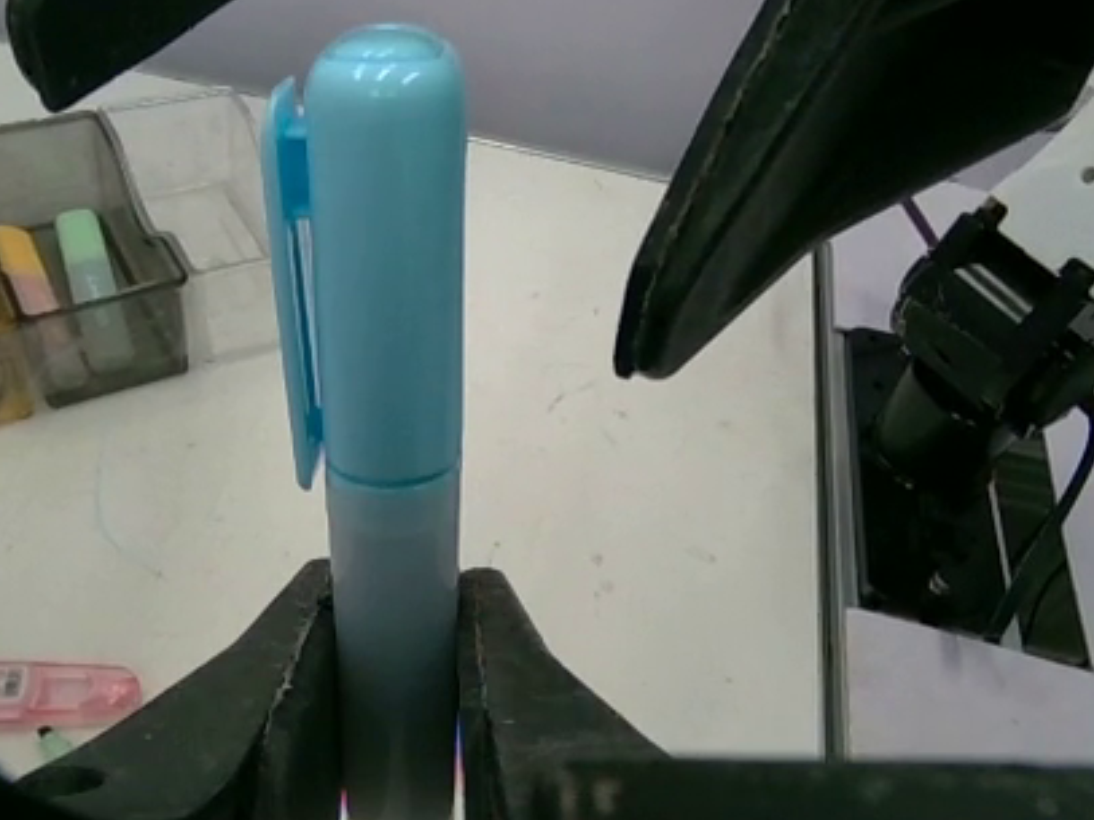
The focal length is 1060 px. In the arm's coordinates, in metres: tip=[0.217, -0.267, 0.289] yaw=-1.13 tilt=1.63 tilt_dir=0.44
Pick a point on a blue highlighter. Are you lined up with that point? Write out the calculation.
Blue highlighter: pixel (361, 154)
Spot straight below the gripper: (406, 590)
Error right in the picture ≈ -0.008 m
Error up in the picture ≈ -0.008 m, after correcting for the viewing angle (in raw pixels, the point is above the landing spot)
Picture right, in the arm's axes = (cos(yaw), sin(yaw)) = (cos(-1.13), sin(-1.13)) = (0.427, -0.904)
Picture up, in the arm's axes = (-sin(yaw), cos(yaw)) = (0.904, 0.427)
Move = error right × picture right + error up × picture up = -0.008 × (0.427, -0.904) + (-0.008) × (0.904, 0.427) = (-0.011, 0.004) m
Goal = tip + move = (0.217, -0.267) + (-0.011, 0.004) = (0.206, -0.263) m
Length of the move = √((-0.011)² + 0.004²) = 0.012 m
Lined up (within 0.02 m)? 0.012 < 0.02, so yes
